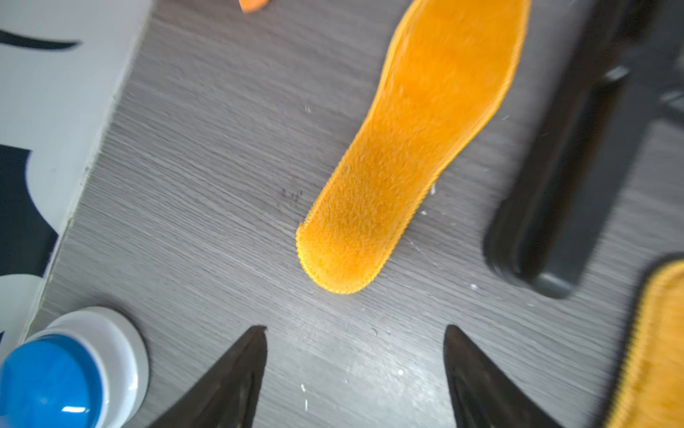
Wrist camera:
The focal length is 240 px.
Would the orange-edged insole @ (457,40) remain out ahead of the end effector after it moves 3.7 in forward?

yes

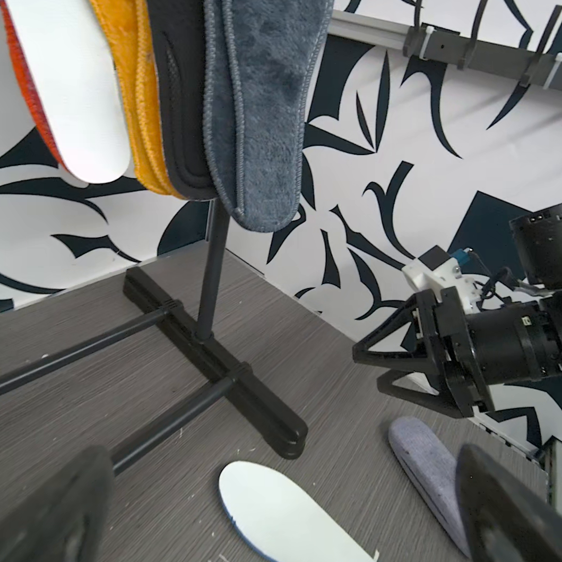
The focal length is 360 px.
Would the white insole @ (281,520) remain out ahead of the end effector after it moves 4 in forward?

yes

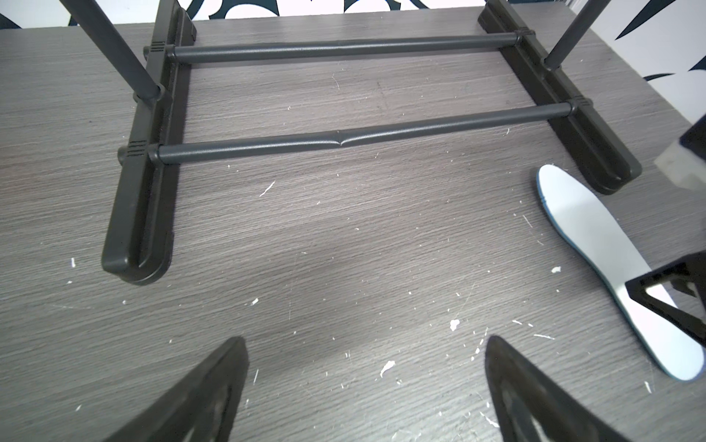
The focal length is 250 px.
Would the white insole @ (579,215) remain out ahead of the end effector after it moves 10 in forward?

no

